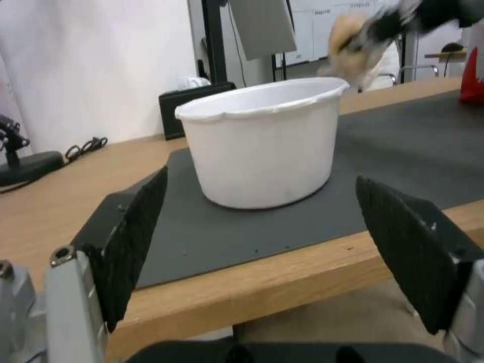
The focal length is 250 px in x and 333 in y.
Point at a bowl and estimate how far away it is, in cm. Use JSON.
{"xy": [267, 140], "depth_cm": 25.0}
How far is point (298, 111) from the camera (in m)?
0.245
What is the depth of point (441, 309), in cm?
7.6
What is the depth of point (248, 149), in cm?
25.5
